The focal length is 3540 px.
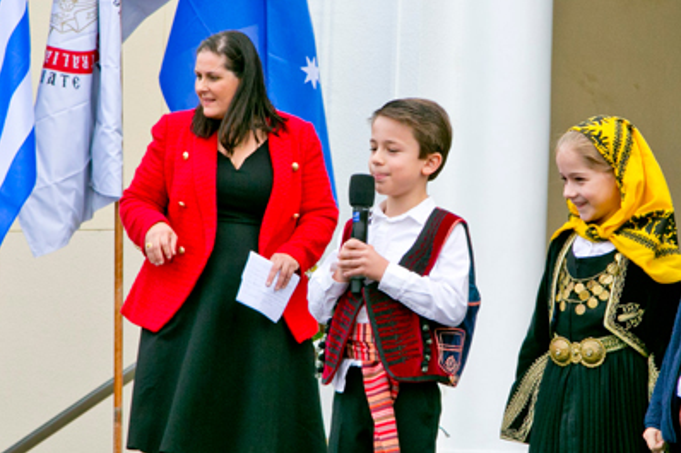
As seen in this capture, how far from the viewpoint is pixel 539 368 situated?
8265 mm

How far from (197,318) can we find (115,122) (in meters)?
3.32

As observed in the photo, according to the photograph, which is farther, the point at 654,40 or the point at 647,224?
the point at 654,40

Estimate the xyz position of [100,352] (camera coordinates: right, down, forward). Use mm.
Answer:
(-1318, 695, 19451)

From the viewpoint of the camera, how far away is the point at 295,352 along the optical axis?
36.8 feet

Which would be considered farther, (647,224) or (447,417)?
(447,417)

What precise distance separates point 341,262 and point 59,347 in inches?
472

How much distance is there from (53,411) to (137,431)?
849 centimetres

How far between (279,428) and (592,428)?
3.20m

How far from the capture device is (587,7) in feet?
60.8

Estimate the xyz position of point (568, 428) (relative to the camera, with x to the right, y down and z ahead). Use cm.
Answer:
(51, 45, 794)

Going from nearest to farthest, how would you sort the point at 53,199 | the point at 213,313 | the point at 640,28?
the point at 213,313 < the point at 53,199 < the point at 640,28

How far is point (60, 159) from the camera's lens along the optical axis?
46.5 ft

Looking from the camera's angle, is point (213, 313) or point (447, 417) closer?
point (213, 313)

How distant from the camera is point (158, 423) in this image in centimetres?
1115

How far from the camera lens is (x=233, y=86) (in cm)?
1112

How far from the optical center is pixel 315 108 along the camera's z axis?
49.3 ft

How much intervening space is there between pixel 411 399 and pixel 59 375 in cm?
1169

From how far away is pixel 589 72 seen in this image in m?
18.5

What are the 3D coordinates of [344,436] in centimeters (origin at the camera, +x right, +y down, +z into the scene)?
(1, 48, 804)

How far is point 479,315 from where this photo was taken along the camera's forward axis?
15.2 metres

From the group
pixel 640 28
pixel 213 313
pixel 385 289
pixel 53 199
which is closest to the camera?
pixel 385 289

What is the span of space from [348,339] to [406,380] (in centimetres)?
21
